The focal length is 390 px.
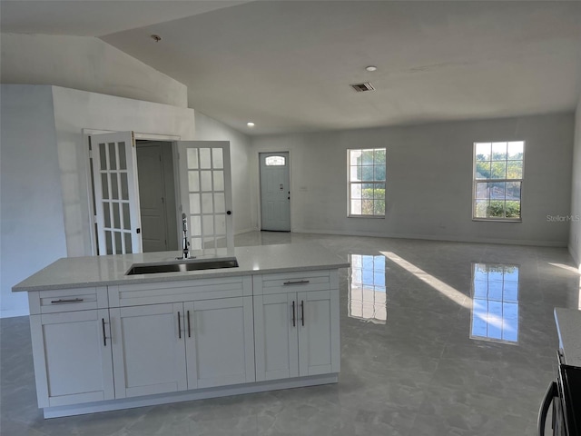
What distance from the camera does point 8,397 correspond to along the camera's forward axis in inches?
104

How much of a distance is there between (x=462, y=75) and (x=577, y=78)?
1.57 meters

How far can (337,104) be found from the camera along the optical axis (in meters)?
7.03

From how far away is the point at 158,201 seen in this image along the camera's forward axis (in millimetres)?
6523

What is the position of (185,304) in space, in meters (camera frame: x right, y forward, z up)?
(-0.65, 2.44, -0.54)

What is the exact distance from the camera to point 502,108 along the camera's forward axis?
22.2 ft

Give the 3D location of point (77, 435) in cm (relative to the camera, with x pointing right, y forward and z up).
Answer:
(-121, 222, -123)

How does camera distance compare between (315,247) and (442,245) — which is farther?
(442,245)

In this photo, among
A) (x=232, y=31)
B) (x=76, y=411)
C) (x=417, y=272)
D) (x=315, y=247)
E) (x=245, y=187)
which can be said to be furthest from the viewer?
(x=245, y=187)

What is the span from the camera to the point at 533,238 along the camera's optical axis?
7406 millimetres

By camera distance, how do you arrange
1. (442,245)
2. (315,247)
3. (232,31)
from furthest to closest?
(442,245), (232,31), (315,247)

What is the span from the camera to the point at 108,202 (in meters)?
4.49

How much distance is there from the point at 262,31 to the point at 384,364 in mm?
3554

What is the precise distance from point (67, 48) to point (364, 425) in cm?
478

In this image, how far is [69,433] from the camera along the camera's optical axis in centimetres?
224

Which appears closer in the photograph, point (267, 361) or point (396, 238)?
point (267, 361)

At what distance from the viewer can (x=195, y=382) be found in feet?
8.16

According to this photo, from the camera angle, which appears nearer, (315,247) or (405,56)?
(315,247)

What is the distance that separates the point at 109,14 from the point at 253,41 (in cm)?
152

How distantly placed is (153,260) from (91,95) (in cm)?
271

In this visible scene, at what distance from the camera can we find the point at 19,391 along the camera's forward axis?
270 centimetres

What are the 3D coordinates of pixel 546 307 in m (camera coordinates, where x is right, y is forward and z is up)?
(2.70, 4.12, -0.94)

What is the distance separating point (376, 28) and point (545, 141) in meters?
4.91
